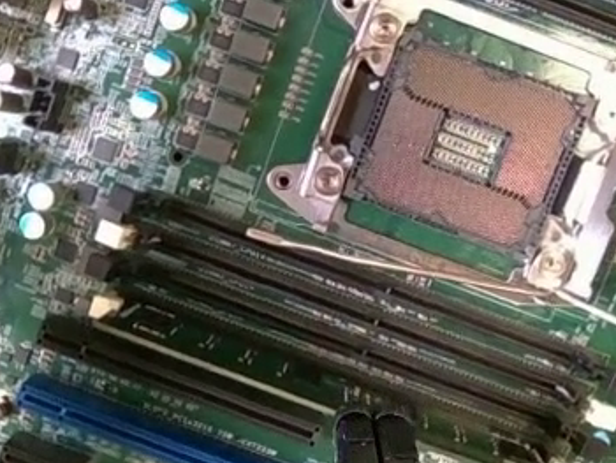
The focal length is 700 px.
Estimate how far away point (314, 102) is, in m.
0.20
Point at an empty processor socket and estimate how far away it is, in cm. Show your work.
Position in the image: (463, 145)
Edges: (375, 112), (560, 179)
Apparent size = sqrt((560 - 375)**2 + (179 - 112)**2) = 197 px
Physical size ~ 5.7 cm
Depth = focal length * physical size / apparent size = 700 * 5.7 / 197 = 20.3 cm
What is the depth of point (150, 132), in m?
0.21
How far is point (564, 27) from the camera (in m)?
0.20
